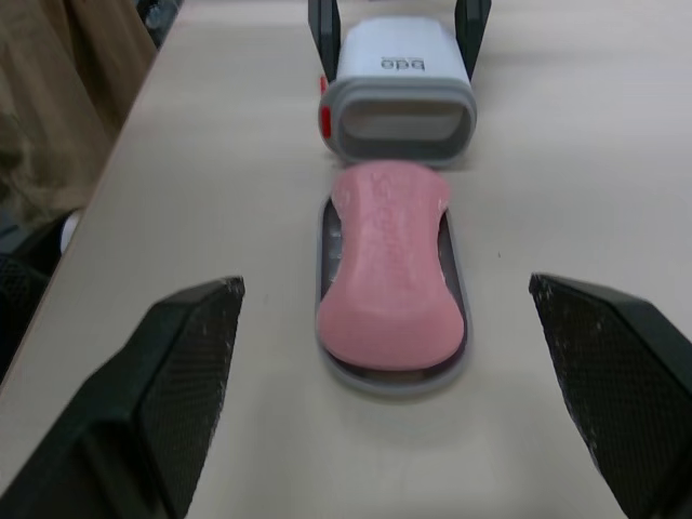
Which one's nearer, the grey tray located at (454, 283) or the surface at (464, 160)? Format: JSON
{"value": "grey tray located at (454, 283)"}

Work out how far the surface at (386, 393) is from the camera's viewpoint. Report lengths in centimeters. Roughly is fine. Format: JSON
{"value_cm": 14}

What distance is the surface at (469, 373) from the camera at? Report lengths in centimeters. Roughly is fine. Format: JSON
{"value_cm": 14}

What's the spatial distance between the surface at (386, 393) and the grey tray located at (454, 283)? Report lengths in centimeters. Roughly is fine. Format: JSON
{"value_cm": 5}

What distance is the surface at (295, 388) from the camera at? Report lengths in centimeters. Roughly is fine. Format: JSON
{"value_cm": 14}

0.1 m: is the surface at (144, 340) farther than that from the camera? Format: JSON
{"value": false}

